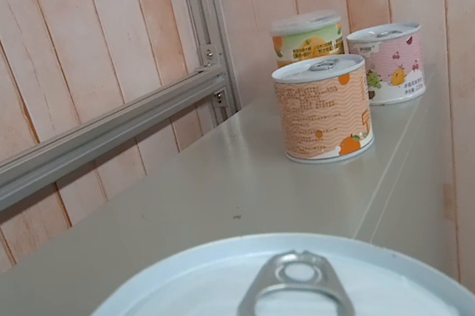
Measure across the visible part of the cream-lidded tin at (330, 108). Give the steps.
Real size ≈ 6.8 cm
Edge pixels: (280, 117), (367, 102)
Size in pixels = √((367 − 280)² + (117 − 102)²) = 88 px
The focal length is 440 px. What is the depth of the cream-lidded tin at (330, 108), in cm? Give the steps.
Depth = focal length × real size / size in pixels = 440 × 6.8 / 88 = 34.0 cm
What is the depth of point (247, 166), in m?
0.364
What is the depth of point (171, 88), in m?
0.571
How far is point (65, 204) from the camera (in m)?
0.474
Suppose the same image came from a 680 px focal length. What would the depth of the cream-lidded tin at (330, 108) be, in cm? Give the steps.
Depth = focal length × real size / size in pixels = 680 × 6.8 / 88 = 52.5 cm
